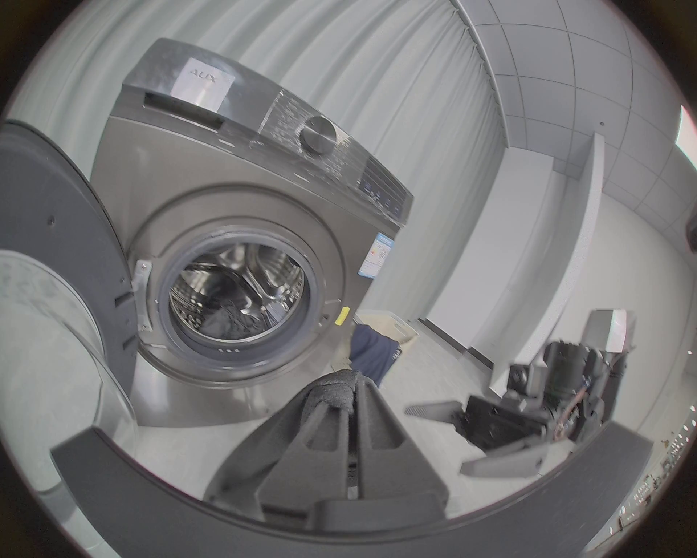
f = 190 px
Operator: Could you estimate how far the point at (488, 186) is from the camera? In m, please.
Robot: 1.902
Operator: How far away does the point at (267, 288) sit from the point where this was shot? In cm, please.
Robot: 66.7
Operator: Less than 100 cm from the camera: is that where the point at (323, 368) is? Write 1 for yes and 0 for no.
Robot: 1
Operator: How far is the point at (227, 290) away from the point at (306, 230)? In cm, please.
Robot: 46.4
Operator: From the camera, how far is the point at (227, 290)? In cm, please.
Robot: 60.3
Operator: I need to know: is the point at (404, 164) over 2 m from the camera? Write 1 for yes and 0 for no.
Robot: 0
